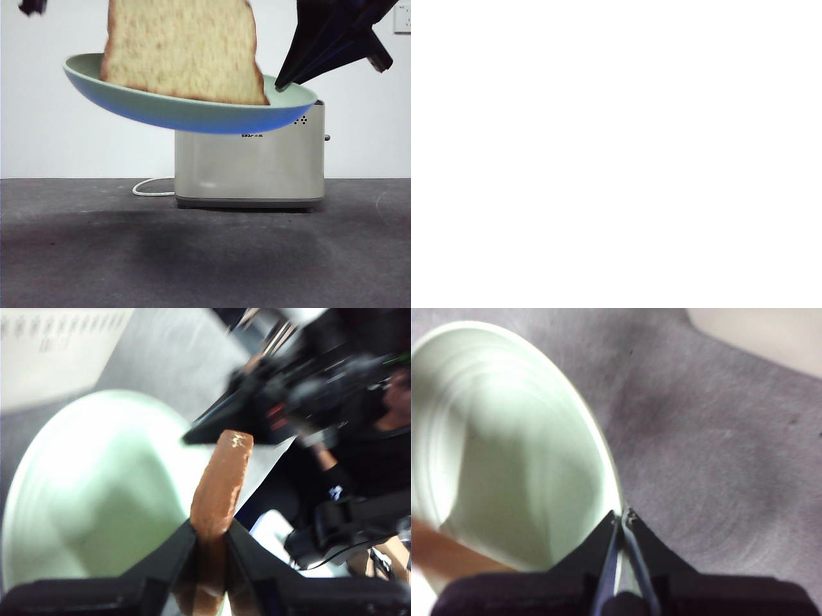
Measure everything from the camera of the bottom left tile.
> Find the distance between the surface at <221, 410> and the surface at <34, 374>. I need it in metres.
It's about 0.216 metres.
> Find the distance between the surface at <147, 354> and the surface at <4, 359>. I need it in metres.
It's about 0.347 metres.
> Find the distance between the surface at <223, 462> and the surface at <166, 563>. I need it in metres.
It's about 0.045 metres.
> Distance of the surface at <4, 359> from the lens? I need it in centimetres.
Close to 26.5 centimetres.
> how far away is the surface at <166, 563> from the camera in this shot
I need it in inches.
Around 3.4 inches.
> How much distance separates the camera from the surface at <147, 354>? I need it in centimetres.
Maybe 58.4 centimetres.
